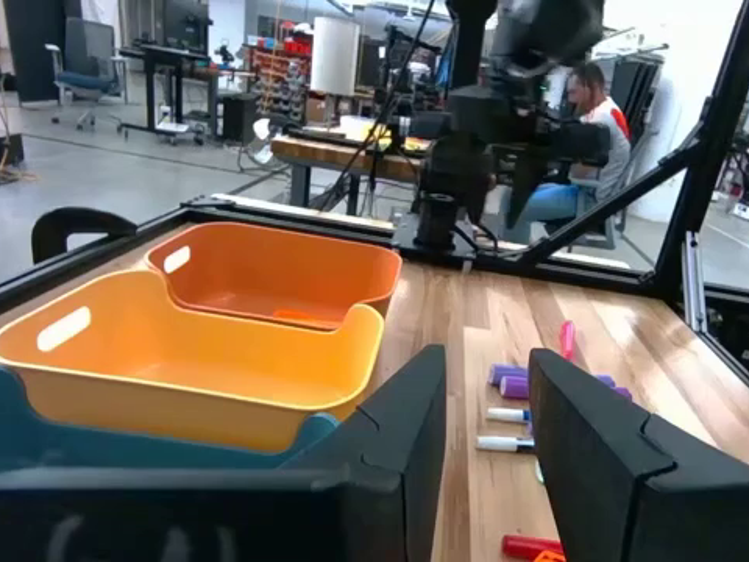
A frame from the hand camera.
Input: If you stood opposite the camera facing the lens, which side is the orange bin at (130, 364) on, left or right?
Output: Right.
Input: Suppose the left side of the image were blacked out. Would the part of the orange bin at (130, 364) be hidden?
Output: Yes.
